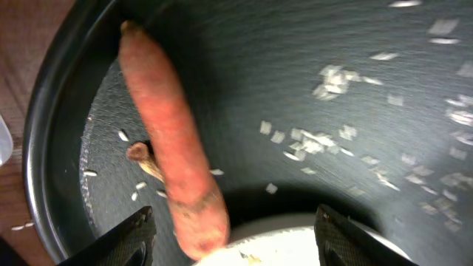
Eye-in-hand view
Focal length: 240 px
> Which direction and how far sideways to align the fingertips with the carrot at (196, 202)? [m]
Left: 0.019 m
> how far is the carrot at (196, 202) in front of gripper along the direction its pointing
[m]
0.021 m
